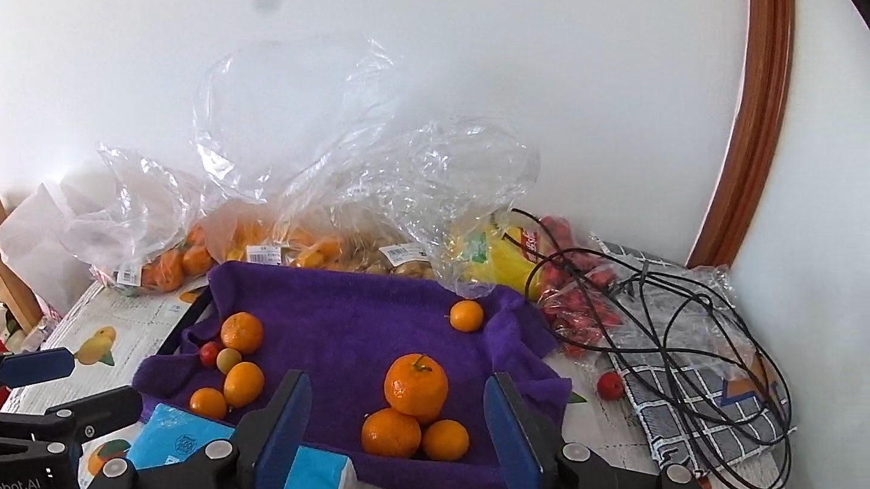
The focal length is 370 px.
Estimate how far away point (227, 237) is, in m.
0.401
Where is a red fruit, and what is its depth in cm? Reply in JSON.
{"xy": [608, 386], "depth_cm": 29.5}
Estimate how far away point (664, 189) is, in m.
0.426
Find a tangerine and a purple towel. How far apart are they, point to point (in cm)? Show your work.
Tangerine: pixel (415, 384), depth ≈ 24.2 cm
Purple towel: pixel (338, 327), depth ≈ 37.4 cm
Difference in the image plane ≈ 7.6 cm
Depth difference = 37.4 − 24.2 = 13.2 cm
Straight-line distance = √(difference in the image plane² + depth difference²) = √(7.6² + 13.2²) = 15.2 cm
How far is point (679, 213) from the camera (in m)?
0.444
